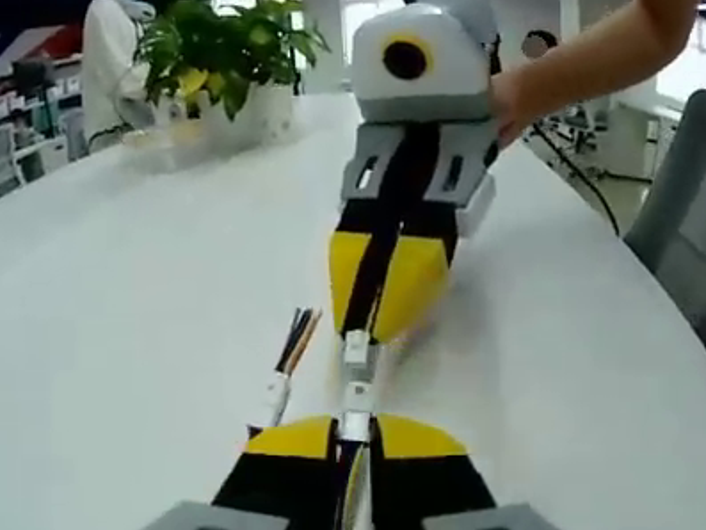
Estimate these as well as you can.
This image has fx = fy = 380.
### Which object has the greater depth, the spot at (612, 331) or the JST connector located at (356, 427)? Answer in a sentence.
Checking the spot at (612, 331) against the JST connector located at (356, 427), the farther from the camera turns out to be the spot at (612, 331).

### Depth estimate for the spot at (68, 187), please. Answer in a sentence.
Along the camera's viewing axis, the spot at (68, 187) is 59.6 cm out.

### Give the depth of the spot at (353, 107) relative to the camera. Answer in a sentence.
The distance between the lens and the spot at (353, 107) is 117.0 cm.

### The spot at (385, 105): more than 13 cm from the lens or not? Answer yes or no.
Yes

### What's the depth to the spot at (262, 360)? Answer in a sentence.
The estimated depth of the spot at (262, 360) from the camera is 19.8 cm.

